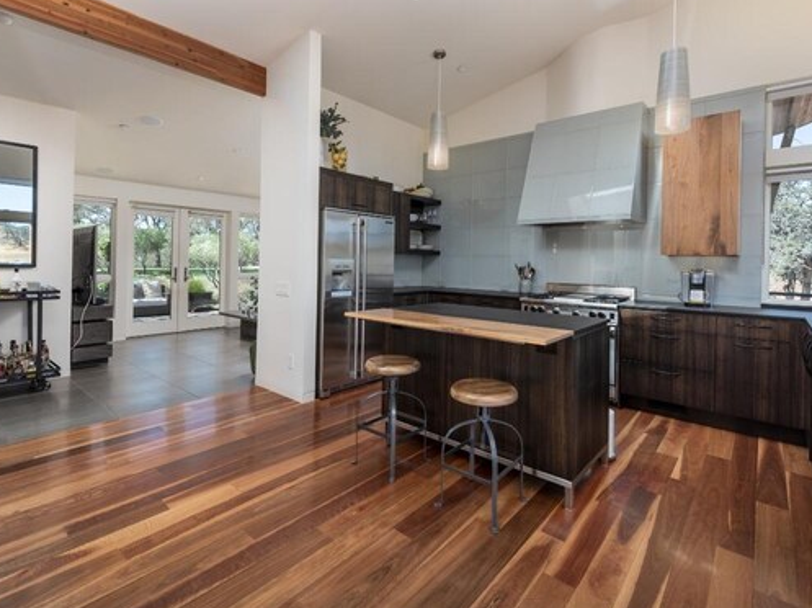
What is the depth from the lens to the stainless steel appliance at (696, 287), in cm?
368.6
